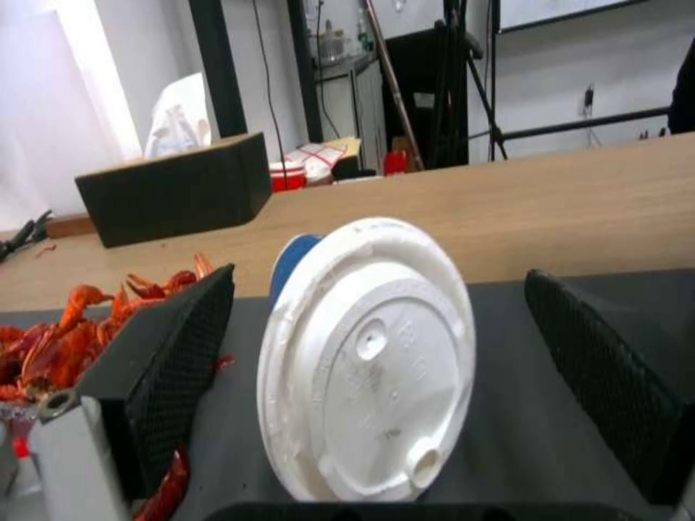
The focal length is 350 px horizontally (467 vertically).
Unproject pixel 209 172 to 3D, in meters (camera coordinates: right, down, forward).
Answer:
(-0.176, -0.084, 0.439)

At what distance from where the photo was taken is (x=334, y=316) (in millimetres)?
117

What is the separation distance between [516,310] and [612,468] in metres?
0.091

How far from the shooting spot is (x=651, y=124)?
2.177 m

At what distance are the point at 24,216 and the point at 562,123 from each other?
2.649 metres

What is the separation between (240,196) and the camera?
458mm

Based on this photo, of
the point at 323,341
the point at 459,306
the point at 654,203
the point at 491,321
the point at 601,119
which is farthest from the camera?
the point at 601,119

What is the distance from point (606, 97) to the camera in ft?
7.138

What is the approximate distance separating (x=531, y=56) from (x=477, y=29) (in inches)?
15.49

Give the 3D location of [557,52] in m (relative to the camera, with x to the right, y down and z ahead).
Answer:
(1.258, -0.955, 2.118)

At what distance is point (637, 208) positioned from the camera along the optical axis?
294 millimetres

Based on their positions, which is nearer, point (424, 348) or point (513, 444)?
point (424, 348)

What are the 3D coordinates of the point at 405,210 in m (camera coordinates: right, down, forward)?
(0.063, -0.044, 0.399)

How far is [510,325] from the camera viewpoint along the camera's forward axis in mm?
215

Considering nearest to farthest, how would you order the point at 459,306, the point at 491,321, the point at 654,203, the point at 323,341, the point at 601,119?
the point at 323,341 < the point at 459,306 < the point at 491,321 < the point at 654,203 < the point at 601,119

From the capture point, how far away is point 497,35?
212.3 cm

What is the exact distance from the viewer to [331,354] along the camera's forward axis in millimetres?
116

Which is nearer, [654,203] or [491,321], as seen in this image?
[491,321]

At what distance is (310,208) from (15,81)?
46.8cm

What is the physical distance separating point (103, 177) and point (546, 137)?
8.293 ft

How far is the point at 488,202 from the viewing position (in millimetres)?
362

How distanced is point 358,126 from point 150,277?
52.27 inches

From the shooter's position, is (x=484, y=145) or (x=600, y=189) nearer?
(x=600, y=189)
